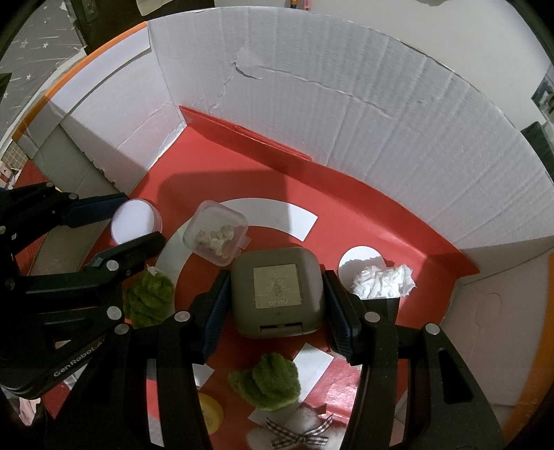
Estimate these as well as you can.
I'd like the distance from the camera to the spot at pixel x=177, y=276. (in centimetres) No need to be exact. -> 12 centimetres
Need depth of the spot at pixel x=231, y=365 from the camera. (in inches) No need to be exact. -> 4 inches
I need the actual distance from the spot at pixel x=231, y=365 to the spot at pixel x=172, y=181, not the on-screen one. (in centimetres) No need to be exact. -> 13 centimetres
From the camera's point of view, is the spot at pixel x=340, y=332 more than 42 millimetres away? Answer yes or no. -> yes
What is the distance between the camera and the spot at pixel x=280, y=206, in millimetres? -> 134 millimetres
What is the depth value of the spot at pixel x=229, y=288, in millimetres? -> 99 millimetres
